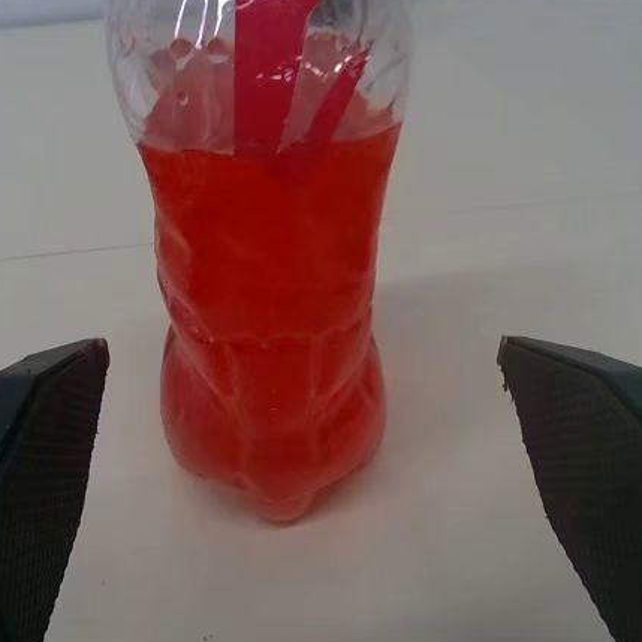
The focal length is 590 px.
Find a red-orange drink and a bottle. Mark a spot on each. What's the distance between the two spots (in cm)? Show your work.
Red-orange drink: pixel (267, 237), depth ≈ 10.3 cm
Bottle: pixel (241, 160), depth ≈ 9.5 cm
Difference in the image plane ≈ 1.2 cm
Depth difference = 10.3 - 9.5 = 0.8 cm
Distance = √(difference in the image plane² + depth difference²) = √(1.2² + 0.8²) = 1.4 cm
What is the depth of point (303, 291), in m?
0.110
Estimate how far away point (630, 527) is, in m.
0.068
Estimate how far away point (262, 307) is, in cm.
11.1
